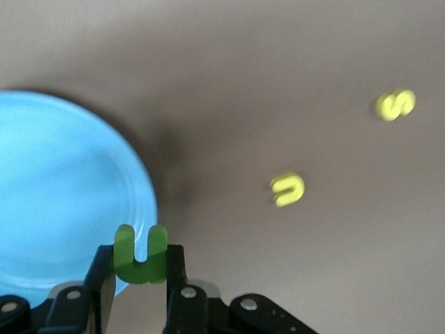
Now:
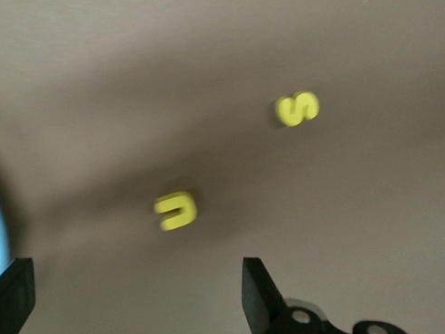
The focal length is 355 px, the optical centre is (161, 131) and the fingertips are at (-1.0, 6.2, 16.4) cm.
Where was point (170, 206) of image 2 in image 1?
[283, 185]
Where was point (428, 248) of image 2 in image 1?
out of view
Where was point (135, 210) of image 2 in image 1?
[255, 187]
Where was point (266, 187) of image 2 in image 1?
[361, 172]
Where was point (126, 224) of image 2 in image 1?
[246, 199]
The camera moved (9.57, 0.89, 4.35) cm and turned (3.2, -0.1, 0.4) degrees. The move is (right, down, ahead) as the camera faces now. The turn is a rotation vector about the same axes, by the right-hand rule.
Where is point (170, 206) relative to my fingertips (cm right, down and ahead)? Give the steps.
In image 1: (283, 185)
Lens distortion: small
Corrected for the turn = (283, 185) rotated by (-3.2, 0.1, -0.4) degrees = (285, 205)
Disparity in x = 285 - 170 = 115 px
Pixels from centre = 285 - 161 = 124 px
Depth = (focal length * move right - pixels from centre * move ahead) / disparity = (355 * 9.57 - 124 * 4.35) / 115 = (3397.35 - 539.4) / 115 = 2857.95 / 115 = 24.9 cm
Right of the camera = (x - centre x) * depth / focal length = (170 - 161) * 24.9 / 355 = 0.6 cm
Down from the camera = (y - centre y) * depth / focal length = (206 - 131) * 24.9 / 355 = 5.3 cm
Offset = (right, down, depth) - fingertips = (0.6, 5.3, 24.9) - (-1.0, 6.2, 16.4) = (1.6, -0.9, 8.5) cm
Would closing now pinch that exact spot? no
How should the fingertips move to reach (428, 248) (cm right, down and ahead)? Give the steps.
In image 1: out of view, so can't triangulate
Depth ≈ 27.5 cm
Right of the camera ≈ 20.9 cm
Down from the camera ≈ 9.2 cm
Offset = (right, down, depth) - fingertips = (20.9, 9.2, 27.5) - (-1.0, 6.2, 16.4) = (21.9, 3.0, 11.1) cm
Would closing now pinch that exact spot? no
